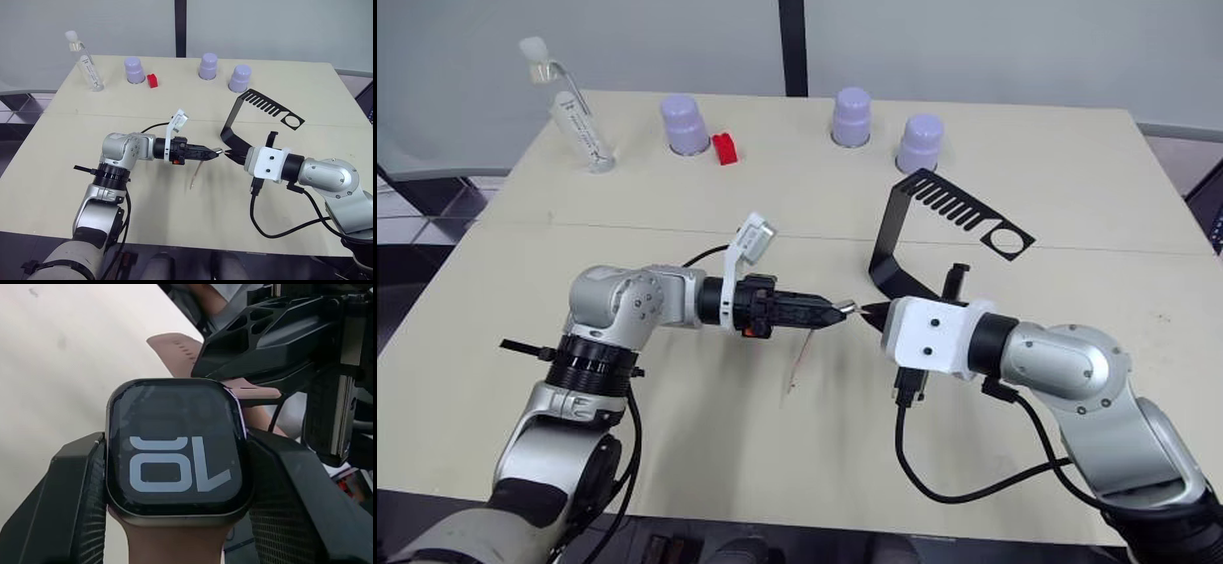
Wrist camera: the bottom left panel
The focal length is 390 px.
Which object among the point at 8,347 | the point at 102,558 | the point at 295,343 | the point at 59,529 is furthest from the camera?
the point at 8,347

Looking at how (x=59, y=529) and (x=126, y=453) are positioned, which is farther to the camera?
(x=126, y=453)

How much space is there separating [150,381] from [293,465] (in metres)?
0.05

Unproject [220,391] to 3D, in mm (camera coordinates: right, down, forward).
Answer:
(9, -9, 108)

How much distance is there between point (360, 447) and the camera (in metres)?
0.34

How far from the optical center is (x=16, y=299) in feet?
1.00

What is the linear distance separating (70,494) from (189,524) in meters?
0.03

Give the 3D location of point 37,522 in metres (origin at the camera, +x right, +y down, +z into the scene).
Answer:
(-0.024, 0.016, 0.062)

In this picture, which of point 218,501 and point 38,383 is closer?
point 218,501

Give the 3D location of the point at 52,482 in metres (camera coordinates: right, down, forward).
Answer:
(-0.025, 0.011, 0.071)

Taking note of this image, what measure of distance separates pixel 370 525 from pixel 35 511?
0.06 metres

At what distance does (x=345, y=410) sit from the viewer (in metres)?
0.18

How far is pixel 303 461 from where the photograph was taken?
78 millimetres

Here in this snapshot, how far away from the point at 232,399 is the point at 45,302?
11.62 inches

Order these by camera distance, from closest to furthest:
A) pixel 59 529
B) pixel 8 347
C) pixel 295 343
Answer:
pixel 59 529
pixel 295 343
pixel 8 347

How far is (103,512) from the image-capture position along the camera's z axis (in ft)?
0.28

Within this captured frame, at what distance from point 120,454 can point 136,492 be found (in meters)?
0.01

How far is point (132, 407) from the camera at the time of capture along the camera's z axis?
4.03 inches

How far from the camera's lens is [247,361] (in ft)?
0.39

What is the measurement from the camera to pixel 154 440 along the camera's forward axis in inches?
3.77

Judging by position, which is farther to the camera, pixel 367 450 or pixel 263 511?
pixel 367 450

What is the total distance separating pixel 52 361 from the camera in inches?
11.54

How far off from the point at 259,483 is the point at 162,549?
27mm
